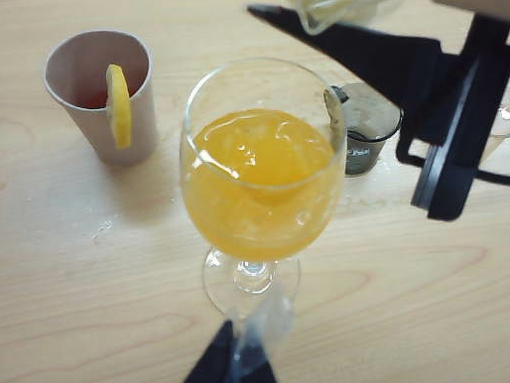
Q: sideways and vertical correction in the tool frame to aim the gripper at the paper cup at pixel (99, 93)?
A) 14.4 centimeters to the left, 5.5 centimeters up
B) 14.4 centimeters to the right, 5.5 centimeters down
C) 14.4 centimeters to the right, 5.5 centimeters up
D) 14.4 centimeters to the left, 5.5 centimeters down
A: D
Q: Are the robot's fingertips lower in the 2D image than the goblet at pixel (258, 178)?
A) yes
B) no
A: A
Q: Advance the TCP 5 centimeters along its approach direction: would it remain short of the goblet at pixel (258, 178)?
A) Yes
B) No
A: A
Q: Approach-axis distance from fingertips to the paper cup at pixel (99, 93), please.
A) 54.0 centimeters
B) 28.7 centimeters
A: B
